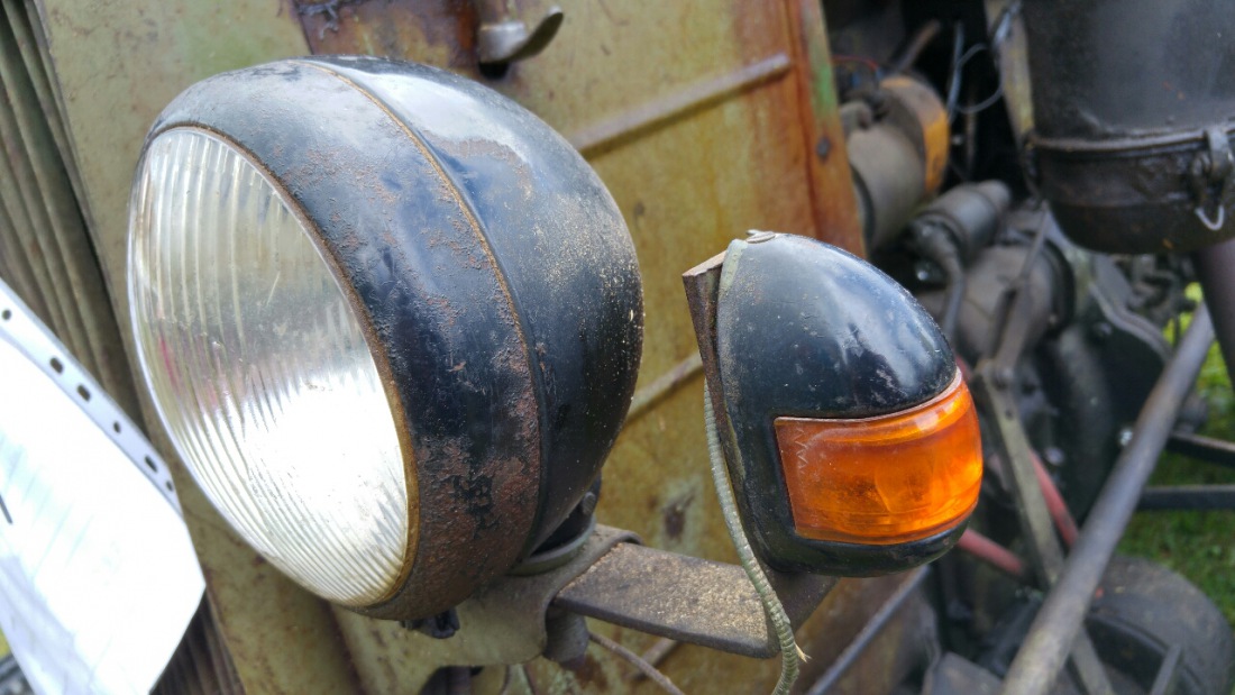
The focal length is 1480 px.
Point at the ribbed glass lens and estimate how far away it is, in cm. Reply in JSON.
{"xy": [266, 369], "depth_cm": 44.8}
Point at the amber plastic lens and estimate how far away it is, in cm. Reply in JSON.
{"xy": [885, 472], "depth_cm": 41.5}
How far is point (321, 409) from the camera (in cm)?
44.2
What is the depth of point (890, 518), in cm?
41.8
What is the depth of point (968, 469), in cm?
42.3
